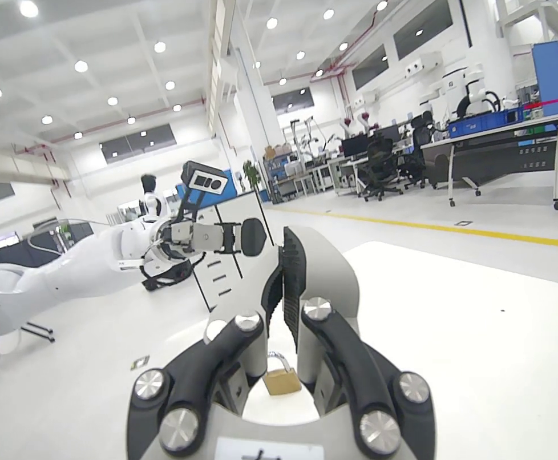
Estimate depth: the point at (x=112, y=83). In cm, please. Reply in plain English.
483 centimeters.
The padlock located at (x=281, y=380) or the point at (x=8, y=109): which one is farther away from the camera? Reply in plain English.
The point at (x=8, y=109), by depth.
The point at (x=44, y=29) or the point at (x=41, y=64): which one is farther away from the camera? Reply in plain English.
That's the point at (x=41, y=64).
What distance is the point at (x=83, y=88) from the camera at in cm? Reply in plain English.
About 460 centimeters.
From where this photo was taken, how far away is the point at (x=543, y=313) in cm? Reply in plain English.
Around 32 centimeters.
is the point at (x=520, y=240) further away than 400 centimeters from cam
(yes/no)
no
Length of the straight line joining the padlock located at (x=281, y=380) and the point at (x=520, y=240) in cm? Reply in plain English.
The distance is about 225 centimeters.
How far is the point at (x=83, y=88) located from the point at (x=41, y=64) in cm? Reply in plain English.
Around 93 centimeters, point to point.
